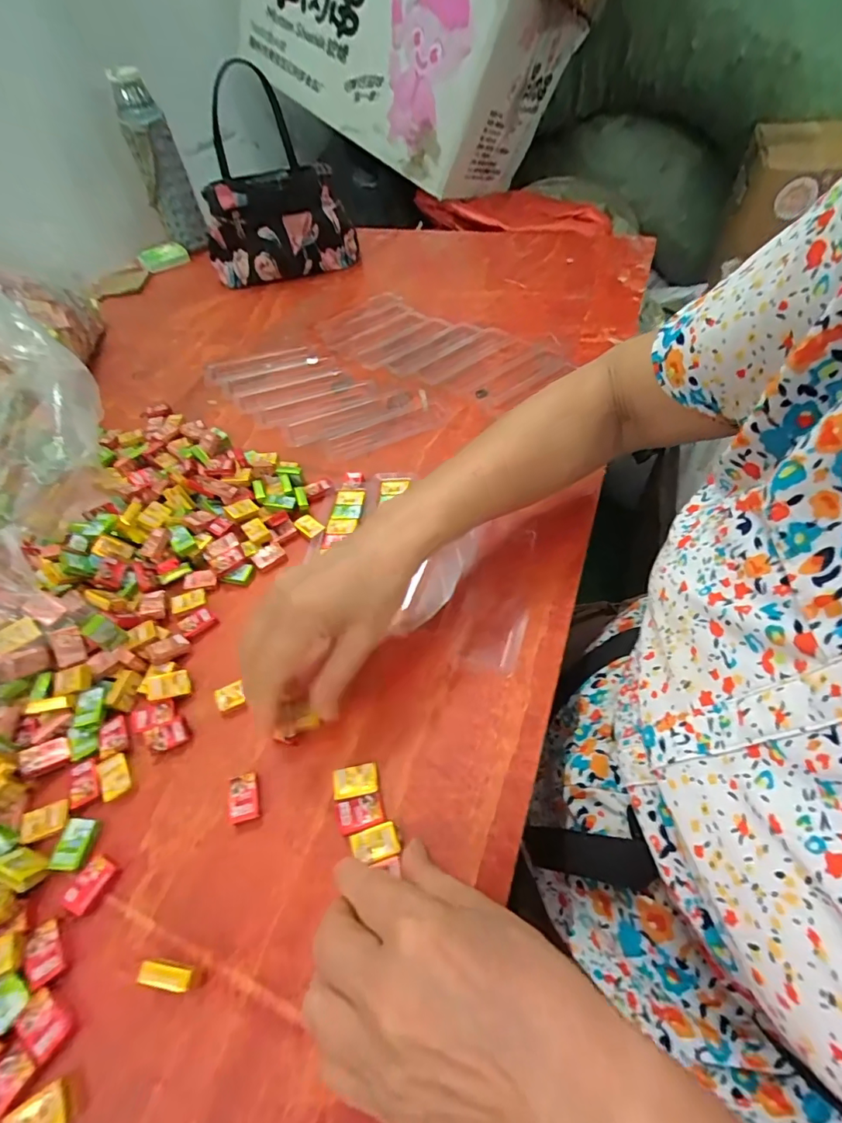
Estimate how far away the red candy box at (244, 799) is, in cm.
28.1
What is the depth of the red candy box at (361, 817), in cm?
27.1
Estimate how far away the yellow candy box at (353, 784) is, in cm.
28.2
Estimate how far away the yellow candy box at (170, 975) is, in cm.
23.0
